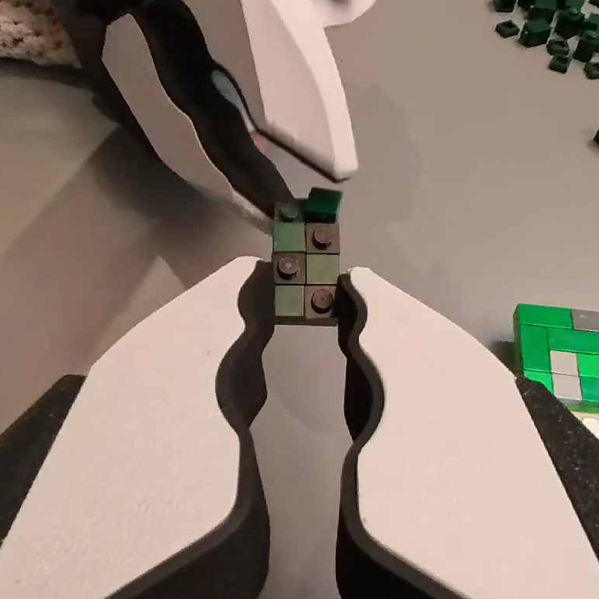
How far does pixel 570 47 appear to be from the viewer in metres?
0.29

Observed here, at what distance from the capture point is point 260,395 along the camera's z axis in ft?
0.60

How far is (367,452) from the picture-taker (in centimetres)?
8.1

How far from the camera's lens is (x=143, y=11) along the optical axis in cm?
17.9
